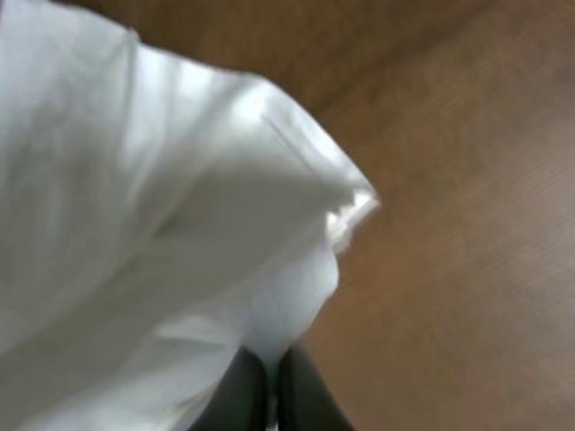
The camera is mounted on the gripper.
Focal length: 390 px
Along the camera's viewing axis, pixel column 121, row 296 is 235 mm out.
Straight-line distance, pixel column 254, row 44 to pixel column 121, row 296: 168 mm.
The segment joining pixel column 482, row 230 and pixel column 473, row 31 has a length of 97 mm.
